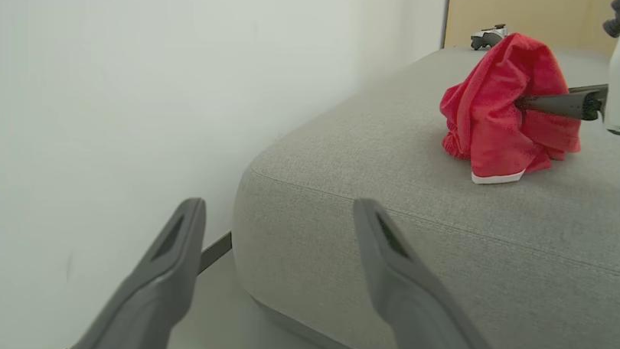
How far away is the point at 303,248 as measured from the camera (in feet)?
1.703

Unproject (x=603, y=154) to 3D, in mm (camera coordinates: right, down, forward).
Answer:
(370, -25, 480)

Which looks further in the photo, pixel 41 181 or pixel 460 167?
pixel 41 181

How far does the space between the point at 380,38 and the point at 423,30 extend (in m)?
0.492

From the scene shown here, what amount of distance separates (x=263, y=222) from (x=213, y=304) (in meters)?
0.345

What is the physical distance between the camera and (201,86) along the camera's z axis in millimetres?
772

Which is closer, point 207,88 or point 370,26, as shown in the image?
point 207,88

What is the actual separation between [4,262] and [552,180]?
761 millimetres

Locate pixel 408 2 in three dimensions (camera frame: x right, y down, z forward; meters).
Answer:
(0.413, -0.725, 1.595)

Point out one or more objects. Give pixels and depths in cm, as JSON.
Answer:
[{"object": "seat", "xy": [486, 236], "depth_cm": 40.2}]

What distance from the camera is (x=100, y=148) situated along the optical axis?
2.041ft

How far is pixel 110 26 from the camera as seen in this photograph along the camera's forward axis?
0.591 meters

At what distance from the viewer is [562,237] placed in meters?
0.378

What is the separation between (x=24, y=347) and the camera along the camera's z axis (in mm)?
569

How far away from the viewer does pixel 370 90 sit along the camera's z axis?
2.672ft

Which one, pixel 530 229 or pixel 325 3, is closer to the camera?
pixel 530 229

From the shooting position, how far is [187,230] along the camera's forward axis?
3.52 inches

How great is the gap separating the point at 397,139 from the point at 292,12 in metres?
0.582
